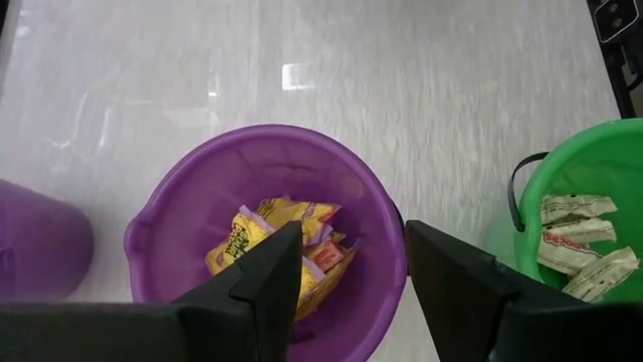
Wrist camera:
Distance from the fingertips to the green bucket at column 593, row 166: 230 mm.
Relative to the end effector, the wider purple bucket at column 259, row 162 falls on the left.
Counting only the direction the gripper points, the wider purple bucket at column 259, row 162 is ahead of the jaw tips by 135 mm.
